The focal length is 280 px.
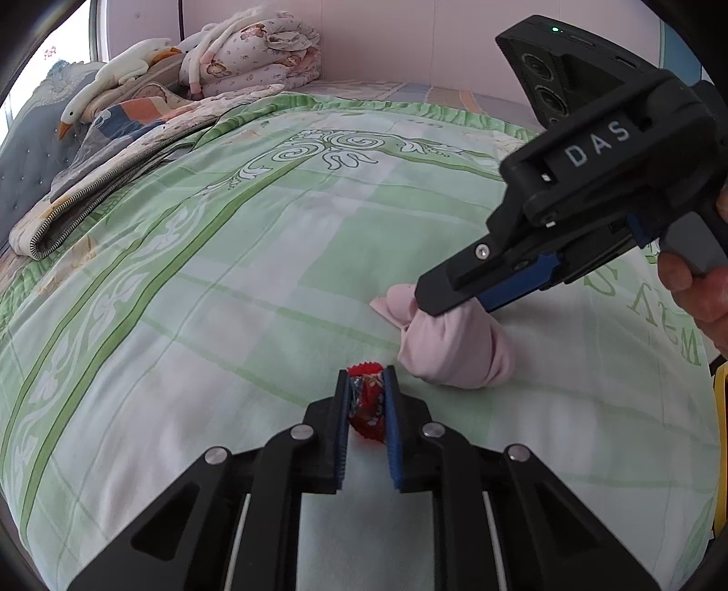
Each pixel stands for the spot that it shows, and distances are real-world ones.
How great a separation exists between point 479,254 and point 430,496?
9.6 centimetres

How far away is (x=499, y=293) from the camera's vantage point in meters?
0.136

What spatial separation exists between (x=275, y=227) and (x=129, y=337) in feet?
0.456

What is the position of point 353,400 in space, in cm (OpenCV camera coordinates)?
(-0.4, 3.6, 10.8)

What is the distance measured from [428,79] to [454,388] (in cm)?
153.2

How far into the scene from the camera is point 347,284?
16.8cm

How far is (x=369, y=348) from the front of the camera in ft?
0.461

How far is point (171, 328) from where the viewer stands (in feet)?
0.476

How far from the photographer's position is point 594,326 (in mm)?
144

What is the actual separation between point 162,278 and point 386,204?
0.637ft

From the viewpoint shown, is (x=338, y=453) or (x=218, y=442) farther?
(x=218, y=442)

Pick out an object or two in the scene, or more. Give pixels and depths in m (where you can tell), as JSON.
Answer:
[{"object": "red crinkled snack wrapper", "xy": [366, 400], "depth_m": 0.108}, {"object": "folded quilt", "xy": [109, 182]}, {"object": "green bedspread", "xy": [227, 282], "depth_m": 0.170}, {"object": "goose plush toy", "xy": [109, 77]}]

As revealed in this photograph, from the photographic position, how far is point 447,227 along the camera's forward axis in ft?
0.674

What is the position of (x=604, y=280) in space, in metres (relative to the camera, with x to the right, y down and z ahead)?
(0.207, -0.025, 0.175)

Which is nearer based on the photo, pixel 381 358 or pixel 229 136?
pixel 381 358

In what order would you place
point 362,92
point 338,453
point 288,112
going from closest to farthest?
point 338,453, point 288,112, point 362,92

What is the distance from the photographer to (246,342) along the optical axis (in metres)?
0.141

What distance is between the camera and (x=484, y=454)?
0.071m
